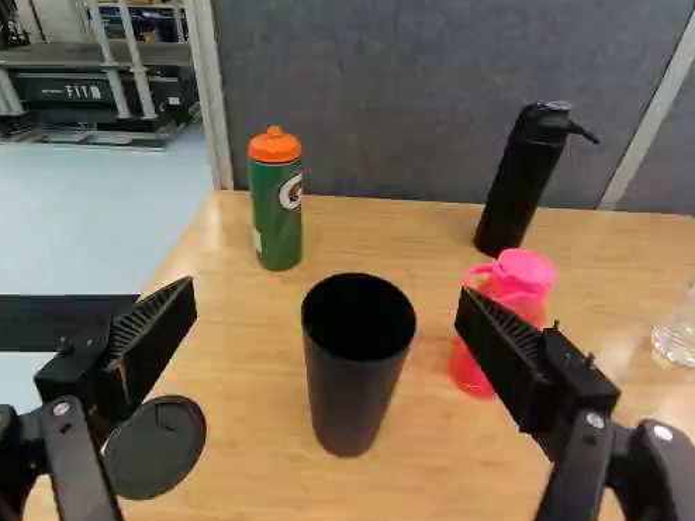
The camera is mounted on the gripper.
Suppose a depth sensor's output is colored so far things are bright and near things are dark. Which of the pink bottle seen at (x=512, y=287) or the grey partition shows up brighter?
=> the grey partition
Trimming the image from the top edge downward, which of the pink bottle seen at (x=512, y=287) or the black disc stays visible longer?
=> the black disc
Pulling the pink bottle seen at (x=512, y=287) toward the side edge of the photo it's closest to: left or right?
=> right
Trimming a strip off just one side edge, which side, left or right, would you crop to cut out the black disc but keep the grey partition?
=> left
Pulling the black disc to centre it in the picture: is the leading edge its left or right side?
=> right
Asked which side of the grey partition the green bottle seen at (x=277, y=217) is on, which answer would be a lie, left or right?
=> right
